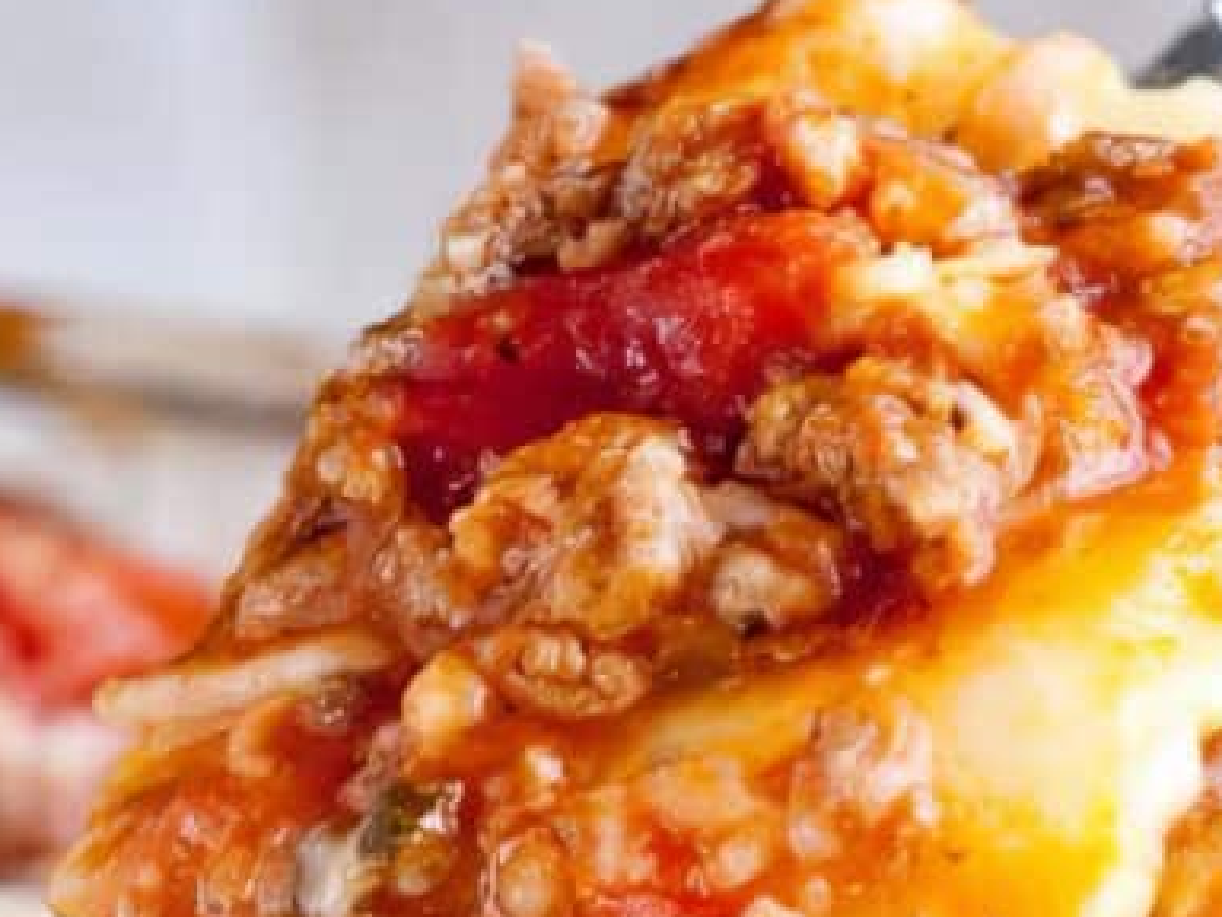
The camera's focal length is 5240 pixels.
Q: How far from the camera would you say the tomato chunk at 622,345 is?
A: Looks like 218 mm.
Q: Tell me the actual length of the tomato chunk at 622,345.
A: Estimated 21 mm.
